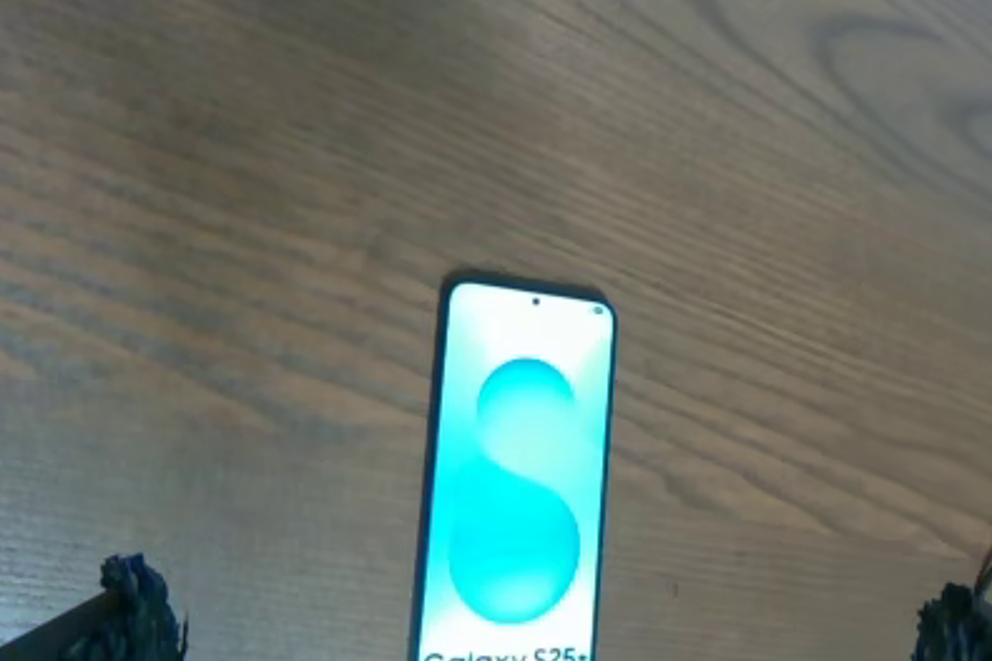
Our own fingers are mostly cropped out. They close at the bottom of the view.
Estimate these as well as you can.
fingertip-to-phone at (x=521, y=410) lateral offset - 1 centimeter to the left
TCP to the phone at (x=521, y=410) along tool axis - 20 centimeters
